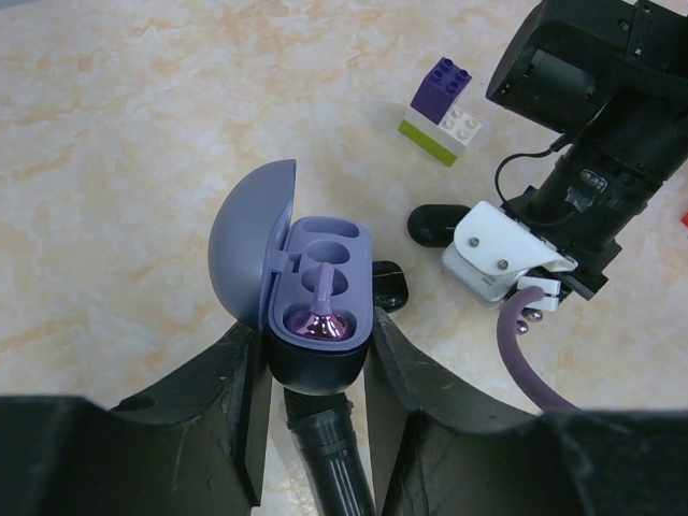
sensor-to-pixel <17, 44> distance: 42.3 cm.
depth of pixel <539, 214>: 31.4 cm.
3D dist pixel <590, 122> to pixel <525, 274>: 10.0 cm.
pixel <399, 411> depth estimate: 7.1 cm.
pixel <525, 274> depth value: 25.7 cm.
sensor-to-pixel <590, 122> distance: 27.6 cm.
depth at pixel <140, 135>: 41.4 cm.
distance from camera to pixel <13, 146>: 38.8 cm.
